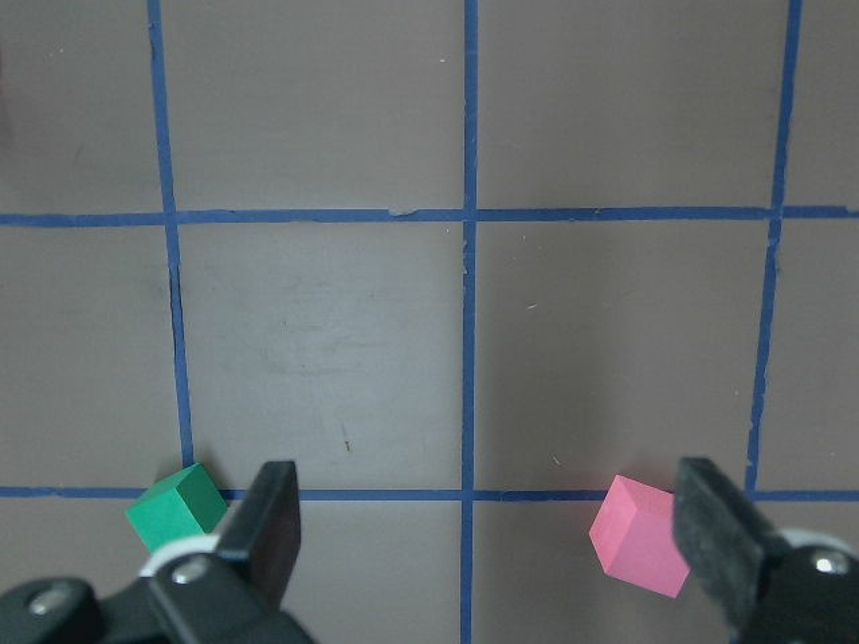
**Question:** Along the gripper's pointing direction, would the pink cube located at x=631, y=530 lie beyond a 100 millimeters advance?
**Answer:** Yes

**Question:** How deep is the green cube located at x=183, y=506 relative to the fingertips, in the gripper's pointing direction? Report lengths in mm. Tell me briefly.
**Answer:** Close to 290 millimeters.

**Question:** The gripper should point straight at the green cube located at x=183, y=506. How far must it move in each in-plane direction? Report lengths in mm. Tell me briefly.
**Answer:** 216 millimeters to the left and 169 millimeters down, roughly.

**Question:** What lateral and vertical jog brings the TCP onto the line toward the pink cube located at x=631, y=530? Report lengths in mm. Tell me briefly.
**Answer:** Approximately 125 millimeters to the right and 180 millimeters down.

